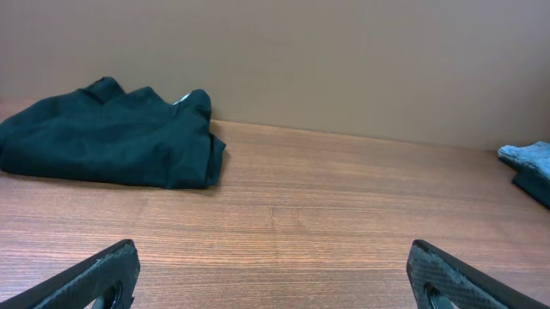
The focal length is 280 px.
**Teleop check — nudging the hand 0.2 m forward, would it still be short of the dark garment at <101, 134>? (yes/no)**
Yes.

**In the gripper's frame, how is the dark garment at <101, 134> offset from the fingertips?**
In the end effector's own frame, reaching the dark garment at <101, 134> takes a move of 0.245 m left, 0.073 m down and 0.292 m forward.

